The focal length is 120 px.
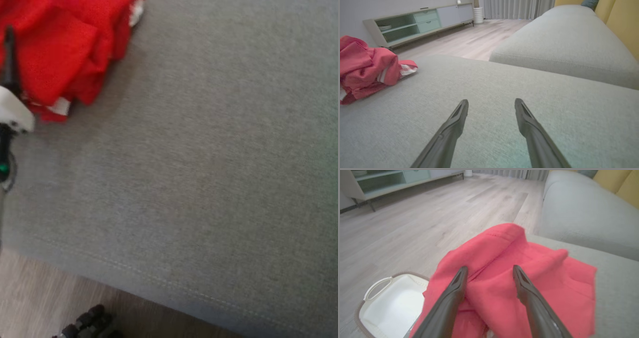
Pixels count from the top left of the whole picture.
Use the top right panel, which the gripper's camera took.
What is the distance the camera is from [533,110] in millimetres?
177

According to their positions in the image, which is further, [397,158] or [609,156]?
[397,158]

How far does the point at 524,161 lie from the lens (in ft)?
0.403

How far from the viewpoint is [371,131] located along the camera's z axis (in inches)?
7.09

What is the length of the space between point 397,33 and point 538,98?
2397 millimetres

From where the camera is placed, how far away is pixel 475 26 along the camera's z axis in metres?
2.821

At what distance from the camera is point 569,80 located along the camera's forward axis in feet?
0.820

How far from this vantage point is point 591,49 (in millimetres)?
397

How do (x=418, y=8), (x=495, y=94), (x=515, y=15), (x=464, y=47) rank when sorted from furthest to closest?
1. (x=515, y=15)
2. (x=418, y=8)
3. (x=464, y=47)
4. (x=495, y=94)

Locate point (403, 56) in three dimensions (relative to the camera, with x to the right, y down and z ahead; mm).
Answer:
(-1220, -532, 1605)

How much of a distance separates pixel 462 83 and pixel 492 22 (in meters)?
3.454

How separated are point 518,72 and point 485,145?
7.93 inches

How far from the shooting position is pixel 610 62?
1.149 ft

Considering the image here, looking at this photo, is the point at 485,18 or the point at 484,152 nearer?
the point at 484,152

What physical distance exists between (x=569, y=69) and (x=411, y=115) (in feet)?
1.523

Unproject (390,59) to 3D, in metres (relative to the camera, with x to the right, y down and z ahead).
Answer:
(-0.233, -0.080, 0.264)

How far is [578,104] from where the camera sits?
18.0cm
